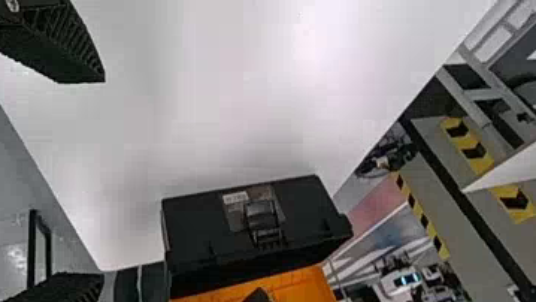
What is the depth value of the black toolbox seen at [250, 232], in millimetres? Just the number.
570

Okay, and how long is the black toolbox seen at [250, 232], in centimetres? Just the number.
34.2

